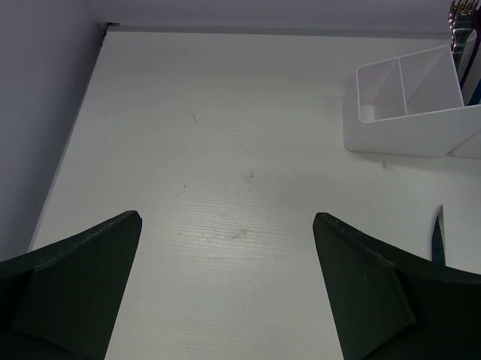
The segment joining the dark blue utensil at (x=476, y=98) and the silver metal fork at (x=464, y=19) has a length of 91 mm.
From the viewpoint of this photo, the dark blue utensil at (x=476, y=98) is 341 mm away.
